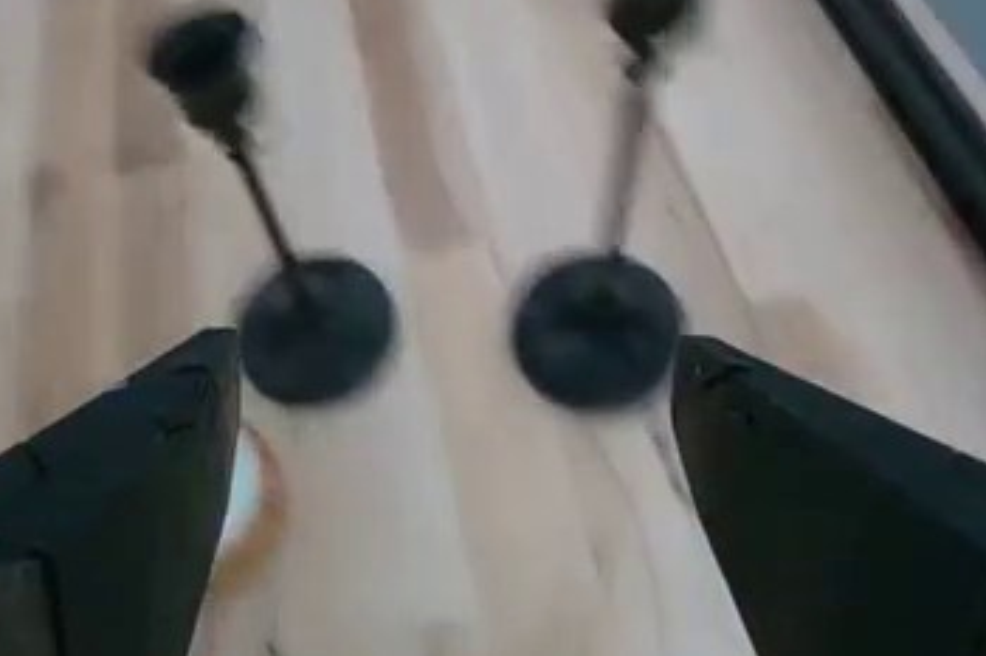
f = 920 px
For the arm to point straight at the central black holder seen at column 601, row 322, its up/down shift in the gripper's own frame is 4.2 inches down.
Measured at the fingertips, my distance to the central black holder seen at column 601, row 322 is 10.2 inches.
